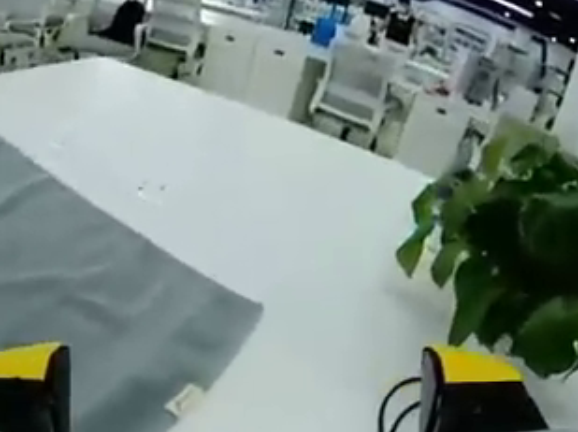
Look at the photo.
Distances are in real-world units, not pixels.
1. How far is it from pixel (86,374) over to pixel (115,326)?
2.7 in
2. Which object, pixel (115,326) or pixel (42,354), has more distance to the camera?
Pixel (115,326)
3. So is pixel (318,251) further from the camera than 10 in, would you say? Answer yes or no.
Yes
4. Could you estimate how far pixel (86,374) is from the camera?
12.3 in
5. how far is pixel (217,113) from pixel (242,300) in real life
26.4 in
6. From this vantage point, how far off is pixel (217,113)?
39.8 in
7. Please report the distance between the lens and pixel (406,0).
223.8 in
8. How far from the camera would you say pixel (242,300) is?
18.4 in
